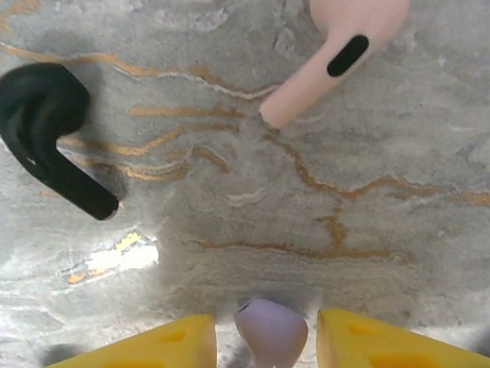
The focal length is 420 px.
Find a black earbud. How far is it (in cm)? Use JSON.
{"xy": [48, 131], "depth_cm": 7.5}
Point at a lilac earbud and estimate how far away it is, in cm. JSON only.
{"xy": [269, 346], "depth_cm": 9.0}
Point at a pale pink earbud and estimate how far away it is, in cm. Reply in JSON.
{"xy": [345, 14], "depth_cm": 6.3}
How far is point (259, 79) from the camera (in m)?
0.08
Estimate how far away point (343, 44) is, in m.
0.06
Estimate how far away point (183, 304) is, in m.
0.10
